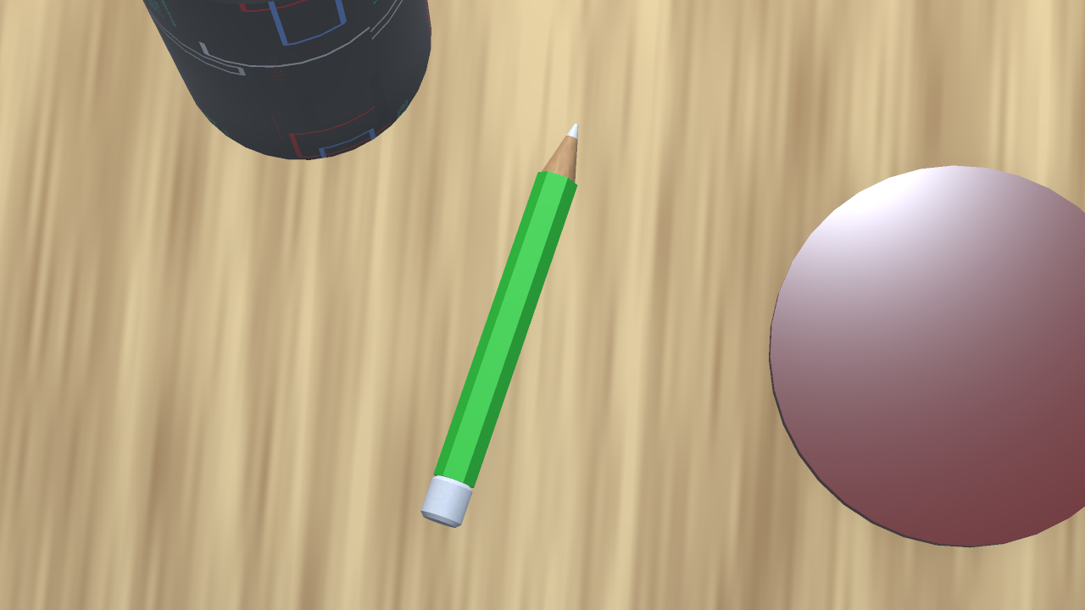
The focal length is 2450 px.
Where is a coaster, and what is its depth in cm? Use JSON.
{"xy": [940, 356], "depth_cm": 57.4}
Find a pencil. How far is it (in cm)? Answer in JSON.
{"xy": [503, 337], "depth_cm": 56.9}
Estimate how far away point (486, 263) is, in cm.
58.2
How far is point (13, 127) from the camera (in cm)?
58.8
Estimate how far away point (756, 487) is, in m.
0.572
